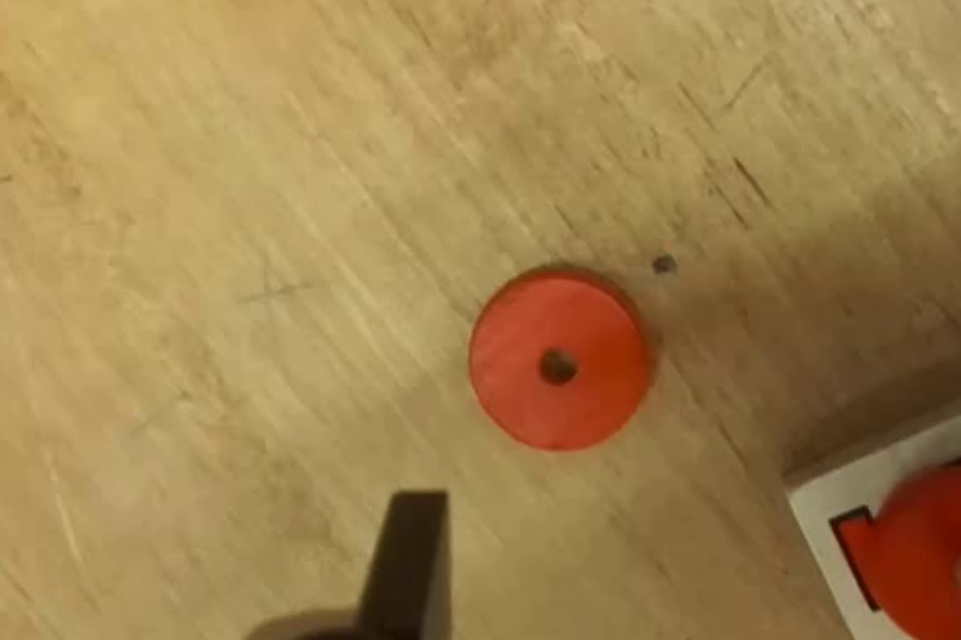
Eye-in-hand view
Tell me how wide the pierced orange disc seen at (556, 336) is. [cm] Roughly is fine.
4 centimeters
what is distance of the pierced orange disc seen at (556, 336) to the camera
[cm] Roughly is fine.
25 centimeters
